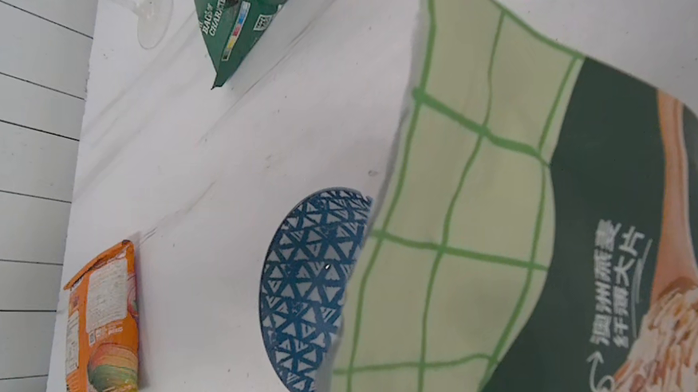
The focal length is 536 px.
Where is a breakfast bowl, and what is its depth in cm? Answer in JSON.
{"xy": [315, 288], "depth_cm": 30.9}
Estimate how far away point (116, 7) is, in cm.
66.6
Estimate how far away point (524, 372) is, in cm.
12.2
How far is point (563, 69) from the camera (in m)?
0.12
